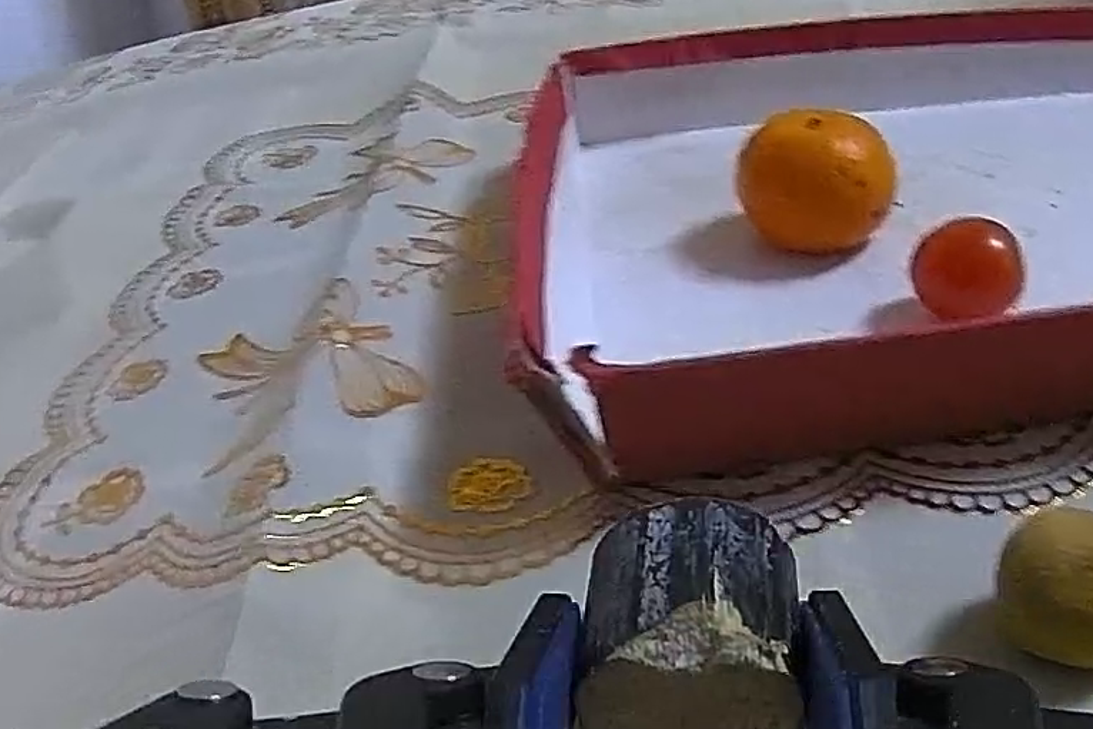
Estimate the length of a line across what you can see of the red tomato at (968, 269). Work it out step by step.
Actual span ≈ 2.8 cm
Endpoints: (908, 269), (1025, 269)
Span in the image = 1025 − 908 = 117 px
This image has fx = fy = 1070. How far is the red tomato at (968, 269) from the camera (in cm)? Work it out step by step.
Depth = focal length × actual span / span in the image = 1070 × 2.8 / 117 = 25.6 cm
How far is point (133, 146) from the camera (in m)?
0.436
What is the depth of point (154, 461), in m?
0.237
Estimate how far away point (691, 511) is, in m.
0.154
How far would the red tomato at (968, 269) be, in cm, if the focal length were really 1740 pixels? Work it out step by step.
Depth = focal length × actual span / span in the image = 1740 × 2.8 / 117 = 41.6 cm
